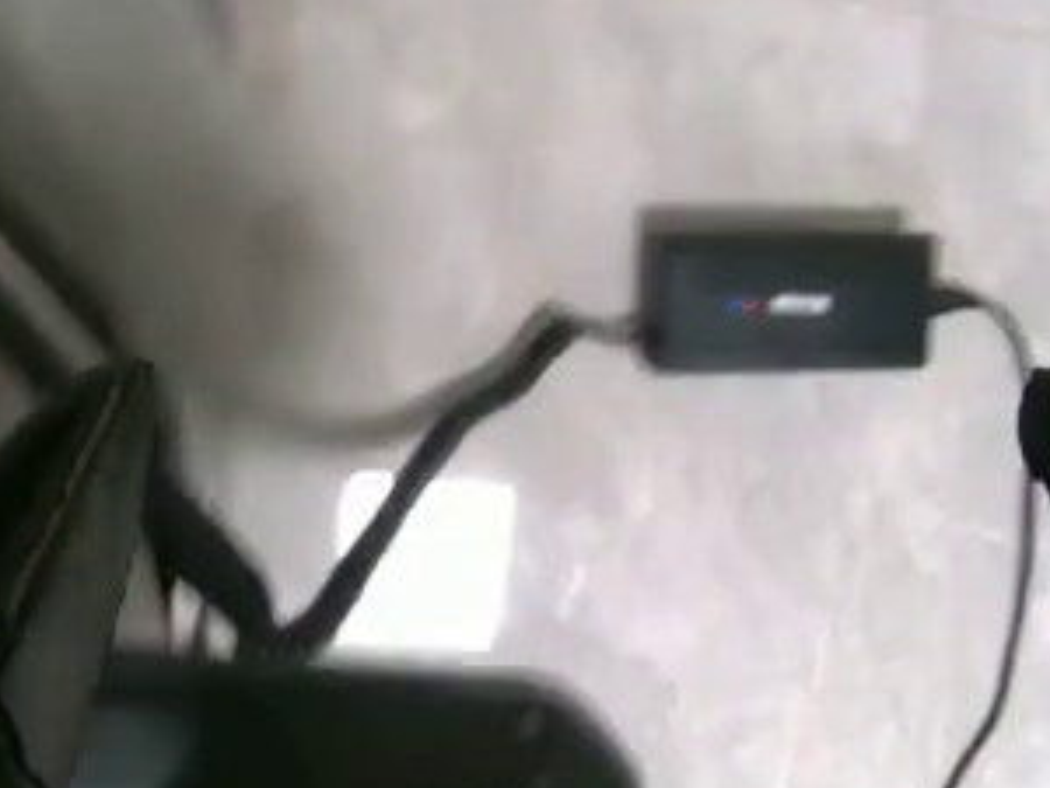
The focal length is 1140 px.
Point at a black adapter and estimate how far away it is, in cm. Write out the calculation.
Location: (785, 288)
Edges: (642, 290), (932, 290)
Span in pixels = 932 - 642 = 290 px
Actual span ~ 19.9 cm
Depth = focal length * actual span / span in pixels = 1140 * 19.9 / 290 = 78.2 cm
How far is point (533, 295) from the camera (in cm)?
77.5
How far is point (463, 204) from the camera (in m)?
0.76
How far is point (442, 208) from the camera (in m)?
0.76
